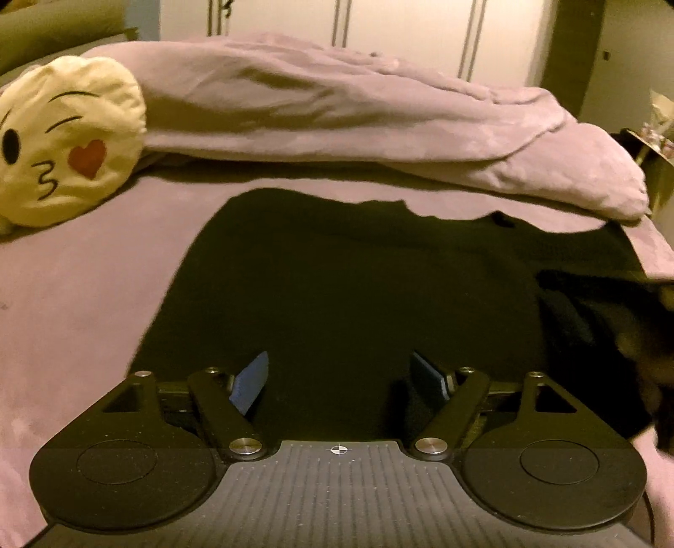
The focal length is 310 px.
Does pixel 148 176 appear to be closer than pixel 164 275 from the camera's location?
No

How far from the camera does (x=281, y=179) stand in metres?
0.42

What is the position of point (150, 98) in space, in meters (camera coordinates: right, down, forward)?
(-0.280, -0.269, 0.335)

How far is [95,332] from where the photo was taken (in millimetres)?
210

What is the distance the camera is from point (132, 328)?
0.22 m

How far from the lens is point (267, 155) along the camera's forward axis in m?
0.40

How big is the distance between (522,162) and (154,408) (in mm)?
540

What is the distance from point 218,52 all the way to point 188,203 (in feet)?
0.76

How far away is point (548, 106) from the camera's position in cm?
61.0

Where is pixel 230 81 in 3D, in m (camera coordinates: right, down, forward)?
(-0.153, -0.276, 0.347)

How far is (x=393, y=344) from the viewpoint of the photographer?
21.5cm

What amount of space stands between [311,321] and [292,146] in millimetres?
281

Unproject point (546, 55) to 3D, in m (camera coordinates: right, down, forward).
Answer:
(1.434, -1.589, 1.380)

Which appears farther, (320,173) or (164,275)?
(320,173)

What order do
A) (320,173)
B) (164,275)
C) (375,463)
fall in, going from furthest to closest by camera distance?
(320,173), (164,275), (375,463)

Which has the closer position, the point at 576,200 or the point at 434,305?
the point at 434,305

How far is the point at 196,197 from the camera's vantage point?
1.238 feet

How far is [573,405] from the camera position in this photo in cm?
6.5

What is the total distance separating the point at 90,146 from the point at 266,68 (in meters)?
0.27

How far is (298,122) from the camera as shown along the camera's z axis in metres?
0.39

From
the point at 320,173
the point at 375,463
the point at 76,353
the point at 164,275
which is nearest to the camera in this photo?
the point at 375,463

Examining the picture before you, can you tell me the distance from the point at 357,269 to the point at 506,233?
0.685 feet
